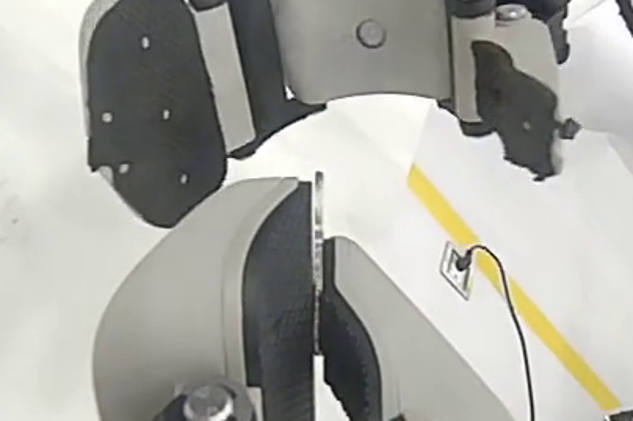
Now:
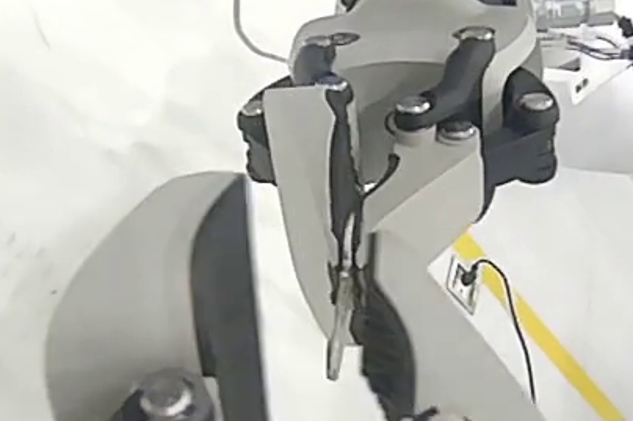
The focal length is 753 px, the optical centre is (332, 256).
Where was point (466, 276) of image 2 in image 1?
[460, 261]
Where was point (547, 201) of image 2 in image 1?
[547, 195]
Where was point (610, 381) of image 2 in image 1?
[607, 367]
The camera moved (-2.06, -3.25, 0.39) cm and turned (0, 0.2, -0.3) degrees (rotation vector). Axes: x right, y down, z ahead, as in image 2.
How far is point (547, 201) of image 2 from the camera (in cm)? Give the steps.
In image 1: (547, 195)
Lens distortion: small
Without the rotation = (547, 195) rotated by (0, -0.2, 0.3) degrees = (544, 196)
Disparity in y = 196 - 201 = -5 px, too small to triangulate
Depth by eye ~ 272.1 cm
